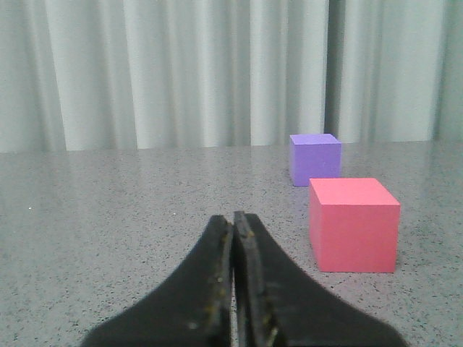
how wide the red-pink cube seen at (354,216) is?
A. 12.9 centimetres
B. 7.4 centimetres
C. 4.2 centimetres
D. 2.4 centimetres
B
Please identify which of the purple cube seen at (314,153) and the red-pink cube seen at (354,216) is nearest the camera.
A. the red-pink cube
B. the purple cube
A
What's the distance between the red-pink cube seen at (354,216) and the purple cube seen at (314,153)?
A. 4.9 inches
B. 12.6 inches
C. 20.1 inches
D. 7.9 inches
D
